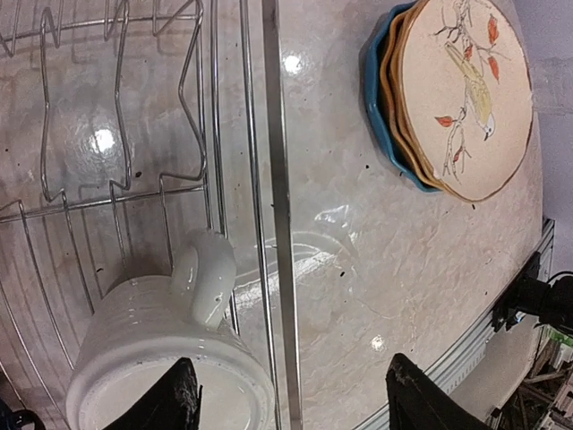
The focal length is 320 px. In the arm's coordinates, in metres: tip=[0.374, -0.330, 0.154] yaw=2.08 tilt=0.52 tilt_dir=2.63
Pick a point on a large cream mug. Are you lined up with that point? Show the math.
Large cream mug: at (152, 340)
Going straight down, the gripper lands at: (200, 254)
Offset right in the image ≈ -0.041 m
Offset up in the image ≈ 0.000 m
Image right, in the arm's axes = (cos(yaw), sin(yaw)) = (cos(2.08), sin(2.08)) = (-0.487, 0.873)
Image up, in the arm's axes = (-sin(yaw), cos(yaw)) = (-0.873, -0.487)
Move = offset right · image right + offset up · image up = -0.041 · (-0.487, 0.873) + 0.000 · (-0.873, -0.487) = (0.020, -0.036) m
Target = tip + move = (0.374, -0.330) + (0.020, -0.036) = (0.394, -0.366) m
Length of the move = √(0.020² + (-0.036)²) = 0.041 m
Lined up (within 0.02 m)? 0.041 ≥ 0.02, so no
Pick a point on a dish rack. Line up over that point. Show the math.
Dish rack: at (276, 177)
Going straight down, the gripper lands at: (200, 254)
Offset right in the image ≈ 0.061 m
Offset up in the image ≈ 0.051 m
Image right, in the arm's axes = (cos(yaw), sin(yaw)) = (cos(2.08), sin(2.08)) = (-0.487, 0.873)
Image up, in the arm's axes = (-sin(yaw), cos(yaw)) = (-0.873, -0.487)
Move = offset right · image right + offset up · image up = 0.061 · (-0.487, 0.873) + 0.051 · (-0.873, -0.487) = (-0.074, 0.028) m
Target = tip + move = (0.374, -0.330) + (-0.074, 0.028) = (0.300, -0.302) m
Length of the move = √((-0.074)² + 0.028²) = 0.079 m
Lined up before moving (within 0.02 m)? 0.079 ≥ 0.02, so no
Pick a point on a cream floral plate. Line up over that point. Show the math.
Cream floral plate: at (461, 98)
Going straight down, the gripper lands at: (200, 254)
Offset right in the image ≈ 0.215 m
Offset up in the image ≈ 0.120 m
Image right, in the arm's axes = (cos(yaw), sin(yaw)) = (cos(2.08), sin(2.08)) = (-0.487, 0.873)
Image up, in the arm's axes = (-sin(yaw), cos(yaw)) = (-0.873, -0.487)
Move = offset right · image right + offset up · image up = 0.215 · (-0.487, 0.873) + 0.120 · (-0.873, -0.487) = (-0.209, 0.129) m
Target = tip + move = (0.374, -0.330) + (-0.209, 0.129) = (0.165, -0.201) m
Length of the move = √((-0.209)² + 0.129²) = 0.246 m
Lined up before moving (within 0.02 m)? 0.246 ≥ 0.02, so no
